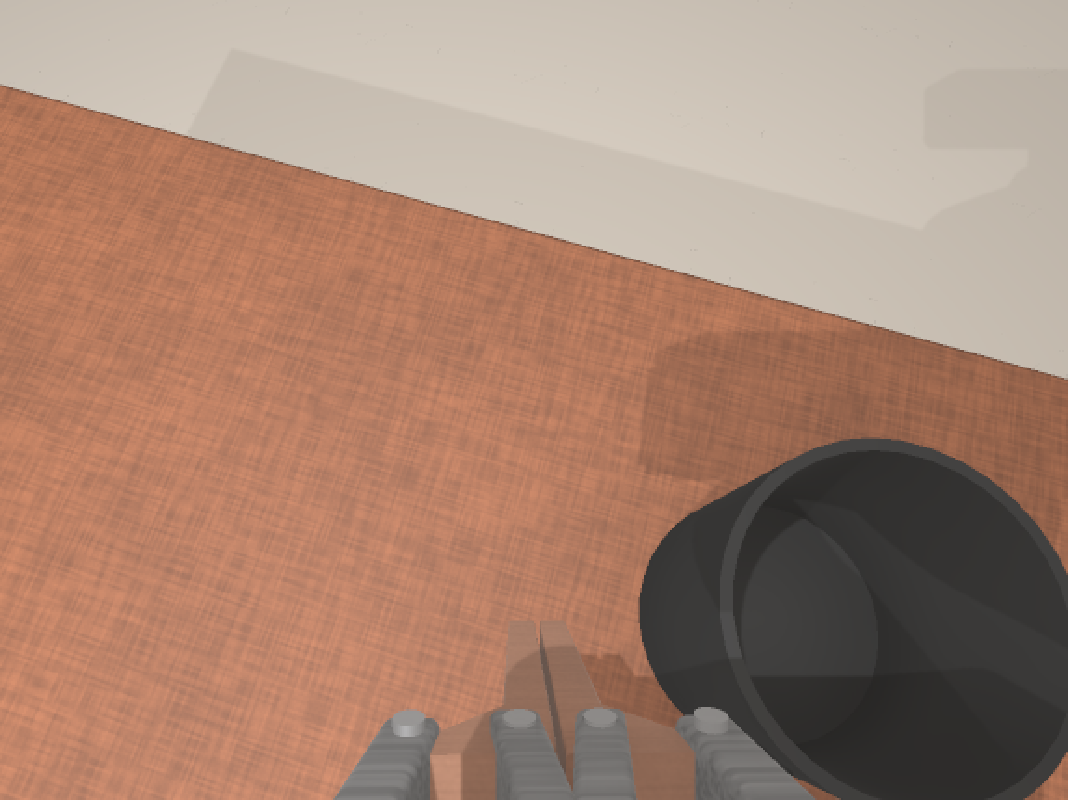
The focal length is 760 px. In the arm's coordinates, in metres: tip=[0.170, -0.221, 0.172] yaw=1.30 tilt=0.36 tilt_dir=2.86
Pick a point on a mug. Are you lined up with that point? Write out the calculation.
Mug: pixel (873, 626)
Where the gripper would land: (513, 637)
Offset right in the image ≈ 0.118 m
Offset up in the image ≈ 0.004 m
Image right, in the arm's axes = (cos(yaw), sin(yaw)) = (cos(1.30), sin(1.30)) = (0.267, 0.964)
Image up, in the arm's axes = (-sin(yaw), cos(yaw)) = (-0.964, 0.267)
Move = offset right × image right + offset up × image up = 0.118 × (0.267, 0.964) + 0.004 × (-0.964, 0.267) = (0.028, 0.115) m
New position = tip + move = (0.170, -0.221) + (0.028, 0.115) = (0.198, -0.106) m
Length of the move = √(0.028² + 0.115²) = 0.118 m
Lined up (within 0.02 m)? 0.118 ≥ 0.02, so no
